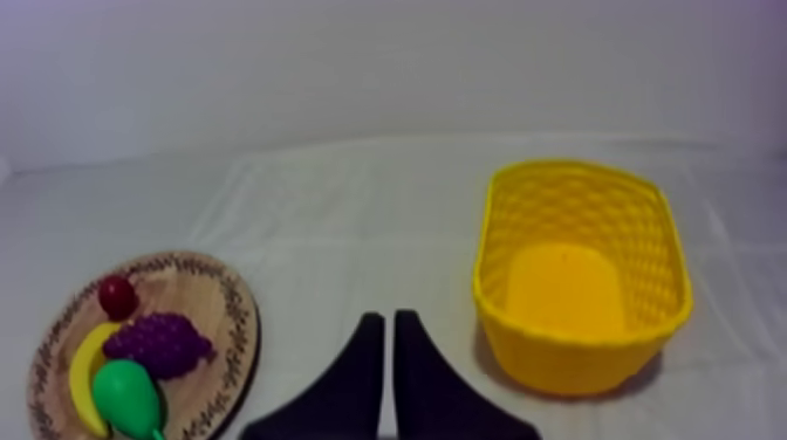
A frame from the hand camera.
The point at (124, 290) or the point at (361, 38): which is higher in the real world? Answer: point at (361, 38)
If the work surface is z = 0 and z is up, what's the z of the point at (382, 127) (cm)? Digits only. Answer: 1.8
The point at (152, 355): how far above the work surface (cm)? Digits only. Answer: 3.7
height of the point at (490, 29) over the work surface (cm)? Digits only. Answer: 16.5
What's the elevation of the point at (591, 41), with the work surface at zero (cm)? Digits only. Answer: 15.3
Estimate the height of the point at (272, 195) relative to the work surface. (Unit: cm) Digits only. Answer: 0.0
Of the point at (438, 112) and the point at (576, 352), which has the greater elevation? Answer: point at (576, 352)
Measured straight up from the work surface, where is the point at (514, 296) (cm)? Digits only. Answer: 0.0
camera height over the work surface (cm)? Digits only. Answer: 35.7
